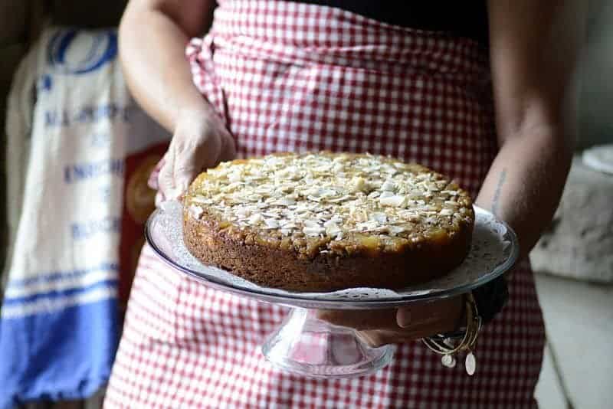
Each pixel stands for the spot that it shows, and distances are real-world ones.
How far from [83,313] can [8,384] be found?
0.16 meters

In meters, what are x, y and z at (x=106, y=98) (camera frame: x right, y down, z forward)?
(-0.34, -0.18, 1.25)

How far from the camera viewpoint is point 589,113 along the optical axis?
5.19 feet

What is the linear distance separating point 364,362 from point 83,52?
84 centimetres

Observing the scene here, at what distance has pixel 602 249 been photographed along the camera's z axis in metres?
1.38

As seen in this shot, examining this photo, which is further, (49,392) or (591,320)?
(591,320)

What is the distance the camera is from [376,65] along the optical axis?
0.84 m

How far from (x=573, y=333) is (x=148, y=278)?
937 mm

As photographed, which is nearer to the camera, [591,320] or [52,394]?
[52,394]

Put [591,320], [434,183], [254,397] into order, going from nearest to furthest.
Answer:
1. [434,183]
2. [254,397]
3. [591,320]

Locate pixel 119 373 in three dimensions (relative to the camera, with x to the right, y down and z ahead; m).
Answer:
(-0.24, 0.22, 0.95)

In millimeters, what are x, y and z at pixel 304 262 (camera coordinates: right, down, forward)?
(-1, 44, 562)

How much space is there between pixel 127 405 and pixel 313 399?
9.8 inches

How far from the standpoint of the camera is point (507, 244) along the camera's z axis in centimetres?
63

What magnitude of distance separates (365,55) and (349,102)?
0.06 meters

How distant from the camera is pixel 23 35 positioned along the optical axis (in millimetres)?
1406

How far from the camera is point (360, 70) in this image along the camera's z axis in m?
0.84

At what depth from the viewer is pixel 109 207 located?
4.09ft

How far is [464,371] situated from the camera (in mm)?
849

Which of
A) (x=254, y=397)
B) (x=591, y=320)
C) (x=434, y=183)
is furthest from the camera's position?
(x=591, y=320)

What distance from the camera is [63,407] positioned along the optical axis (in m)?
1.41

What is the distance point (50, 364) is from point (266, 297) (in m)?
0.83

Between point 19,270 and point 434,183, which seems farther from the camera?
point 19,270
